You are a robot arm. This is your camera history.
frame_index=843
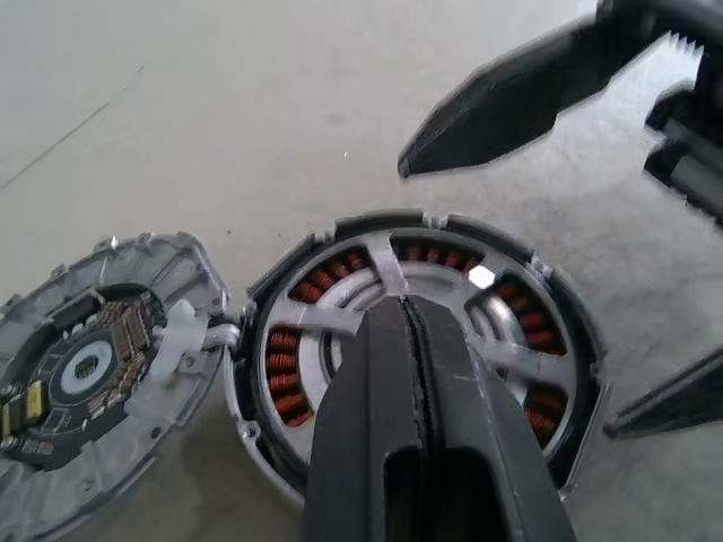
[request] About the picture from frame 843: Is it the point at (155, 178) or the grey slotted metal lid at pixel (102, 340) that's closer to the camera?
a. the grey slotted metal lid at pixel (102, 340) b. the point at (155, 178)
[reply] a. the grey slotted metal lid at pixel (102, 340)
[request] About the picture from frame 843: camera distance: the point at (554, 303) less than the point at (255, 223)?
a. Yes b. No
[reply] a. Yes
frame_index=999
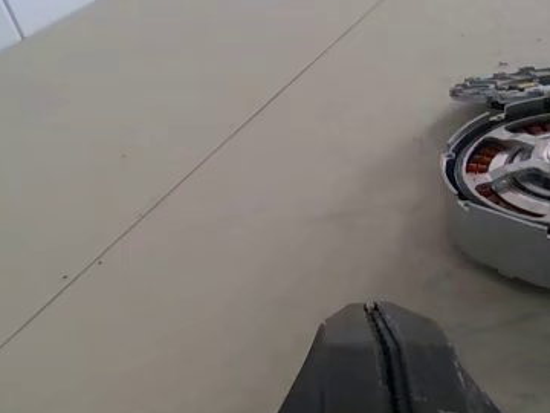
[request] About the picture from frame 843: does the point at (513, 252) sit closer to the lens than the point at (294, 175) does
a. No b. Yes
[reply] b. Yes
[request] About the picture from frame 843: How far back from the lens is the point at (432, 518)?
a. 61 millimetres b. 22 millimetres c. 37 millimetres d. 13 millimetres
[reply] a. 61 millimetres
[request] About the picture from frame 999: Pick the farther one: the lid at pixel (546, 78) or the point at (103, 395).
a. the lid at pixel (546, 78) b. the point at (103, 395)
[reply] a. the lid at pixel (546, 78)
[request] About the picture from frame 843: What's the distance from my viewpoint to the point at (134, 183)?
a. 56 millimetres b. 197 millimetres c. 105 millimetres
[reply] b. 197 millimetres
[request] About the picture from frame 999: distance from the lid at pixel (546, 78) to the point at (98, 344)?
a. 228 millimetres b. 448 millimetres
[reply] a. 228 millimetres
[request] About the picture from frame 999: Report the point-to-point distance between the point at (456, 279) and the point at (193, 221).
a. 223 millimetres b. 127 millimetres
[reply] b. 127 millimetres
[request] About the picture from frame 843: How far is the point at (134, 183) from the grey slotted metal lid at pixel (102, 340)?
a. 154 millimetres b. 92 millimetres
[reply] b. 92 millimetres
